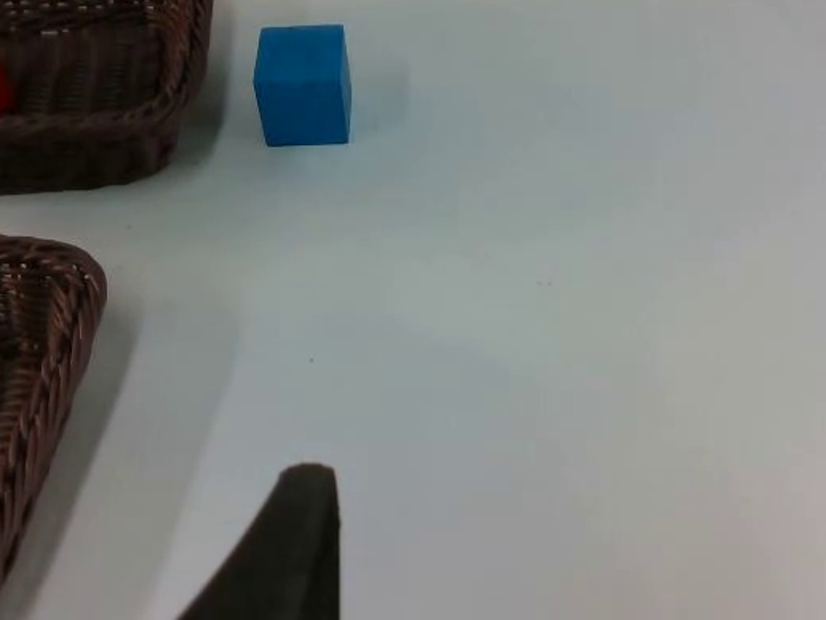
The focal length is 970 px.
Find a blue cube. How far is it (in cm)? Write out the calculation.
Position in the image: (304, 85)
Edge pixels: (299, 25), (304, 145)
Span in the image = √((304 - 299)² + (145 - 25)²) = 120 px
Actual span ≈ 6.8 cm
Distance = focal length · actual span / span in the image = 970 · 6.8 / 120 = 55.0 cm
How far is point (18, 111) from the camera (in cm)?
58.4
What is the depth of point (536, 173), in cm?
54.6
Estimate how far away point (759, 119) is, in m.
0.562
